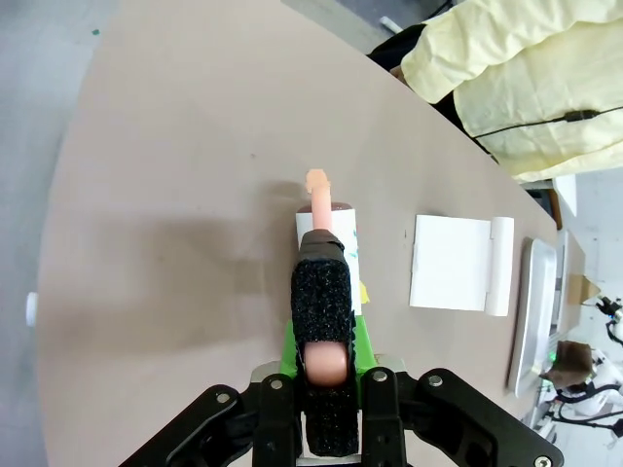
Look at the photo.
Which sits in front relative to the camera, the surface at column 376, row 278 or the surface at column 268, row 435? Return JSON. Answer: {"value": "surface at column 268, row 435"}
Need to know the nearer one: the surface at column 413, row 250 or the surface at column 274, row 94. Return JSON. Answer: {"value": "surface at column 274, row 94"}
How far away from the viewer does the surface at column 91, row 119 sit? (Unit: cm) A rough figure will do. Return JSON. Answer: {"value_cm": 17}
how far away is the surface at column 182, row 325 from the camera in this shot
(Unit: cm) A rough figure will do. Return JSON. Answer: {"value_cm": 21}
What distance is there between the surface at column 413, row 250 and the surface at column 376, row 278? (Unit: cm) A rough figure will do. Return JSON. Answer: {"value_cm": 7}
Tell me the distance from the viewpoint to the surface at column 208, row 207. (Unit: cm) A rough figure will do. Return JSON. Answer: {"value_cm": 22}
